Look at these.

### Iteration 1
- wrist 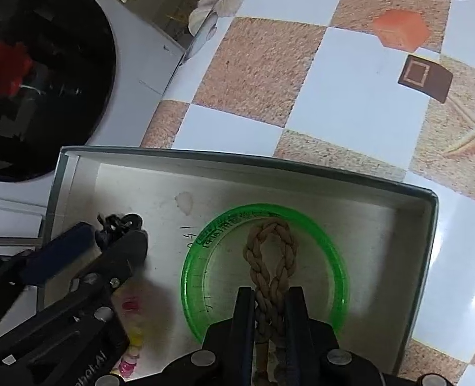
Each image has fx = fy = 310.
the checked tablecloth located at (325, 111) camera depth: 14.5 centimetres

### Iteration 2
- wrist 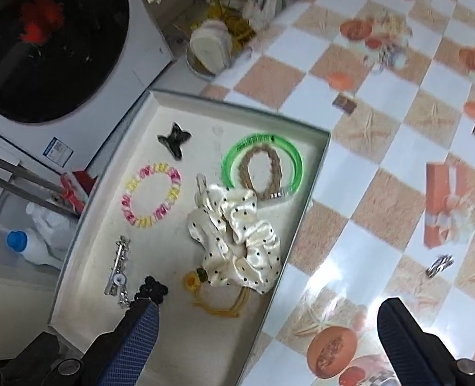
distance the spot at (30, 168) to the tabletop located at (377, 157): 96.0 centimetres
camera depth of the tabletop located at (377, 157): 30.6 centimetres
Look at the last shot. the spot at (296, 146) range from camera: 31.8 centimetres
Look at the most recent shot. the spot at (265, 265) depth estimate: 25.9 centimetres
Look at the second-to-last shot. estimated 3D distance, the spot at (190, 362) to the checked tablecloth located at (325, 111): 12.4 centimetres
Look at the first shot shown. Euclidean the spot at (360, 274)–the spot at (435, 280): 3.4 centimetres
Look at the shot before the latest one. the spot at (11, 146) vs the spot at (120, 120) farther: the spot at (120, 120)
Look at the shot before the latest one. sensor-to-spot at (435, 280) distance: 10.9 centimetres
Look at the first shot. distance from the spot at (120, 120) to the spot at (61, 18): 35.8 centimetres
